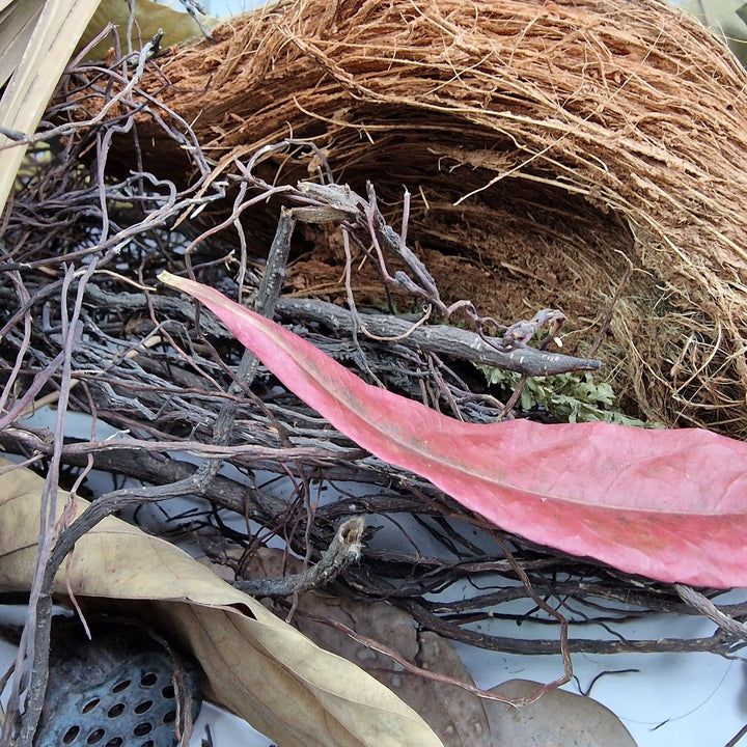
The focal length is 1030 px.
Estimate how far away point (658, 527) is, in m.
0.188
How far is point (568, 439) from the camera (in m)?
0.192
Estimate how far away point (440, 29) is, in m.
0.228
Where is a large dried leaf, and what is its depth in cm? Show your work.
Position in the image: (444, 661)
Endpoints: (242, 574), (634, 745)
Span in pixels = √((634 - 242)² + (745 - 574)²) = 428 px
True span ≈ 9.5 cm
Distance from the camera = focal length × true span / span in pixels = 1030 × 9.5 / 428 = 22.9 cm
